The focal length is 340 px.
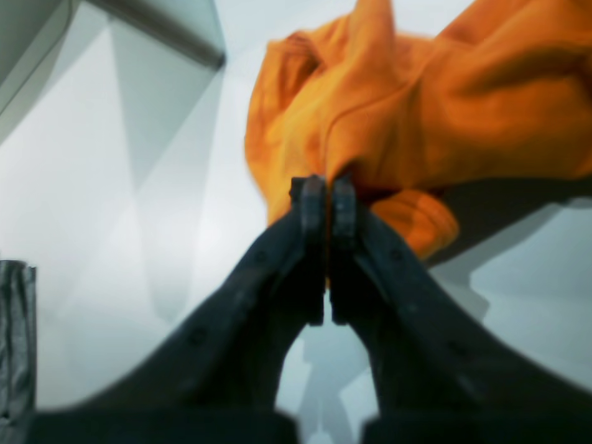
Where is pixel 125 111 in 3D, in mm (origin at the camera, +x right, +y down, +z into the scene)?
(-181, -118, 384)

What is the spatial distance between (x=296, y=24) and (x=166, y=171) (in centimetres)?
17.6

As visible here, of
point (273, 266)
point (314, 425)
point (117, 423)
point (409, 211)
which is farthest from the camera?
point (314, 425)

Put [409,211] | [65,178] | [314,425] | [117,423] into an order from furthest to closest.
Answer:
1. [65,178]
2. [314,425]
3. [409,211]
4. [117,423]

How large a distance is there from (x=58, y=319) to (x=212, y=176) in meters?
0.295

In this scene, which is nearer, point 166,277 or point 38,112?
point 166,277

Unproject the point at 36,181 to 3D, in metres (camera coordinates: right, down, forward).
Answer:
(-0.360, -0.057, 0.509)

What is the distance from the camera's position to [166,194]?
1.088 ft

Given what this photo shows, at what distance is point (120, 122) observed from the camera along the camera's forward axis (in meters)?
0.389

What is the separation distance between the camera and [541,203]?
0.161 meters

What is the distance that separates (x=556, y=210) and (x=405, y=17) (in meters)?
0.153

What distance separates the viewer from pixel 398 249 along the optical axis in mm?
85

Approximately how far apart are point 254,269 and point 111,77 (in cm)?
41.8

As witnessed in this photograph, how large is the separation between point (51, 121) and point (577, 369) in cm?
61.6

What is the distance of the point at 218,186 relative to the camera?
0.293m

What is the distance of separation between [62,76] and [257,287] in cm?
55.0

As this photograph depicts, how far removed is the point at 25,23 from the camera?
0.541 m

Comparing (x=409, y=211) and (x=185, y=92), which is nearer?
(x=409, y=211)

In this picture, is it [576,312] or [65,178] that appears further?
[65,178]

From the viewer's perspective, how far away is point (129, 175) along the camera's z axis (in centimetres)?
36.9

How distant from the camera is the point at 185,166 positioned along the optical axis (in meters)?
0.319

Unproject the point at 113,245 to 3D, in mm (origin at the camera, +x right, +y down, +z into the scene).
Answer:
(-190, 25, 377)

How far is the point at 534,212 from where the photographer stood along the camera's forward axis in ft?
0.536
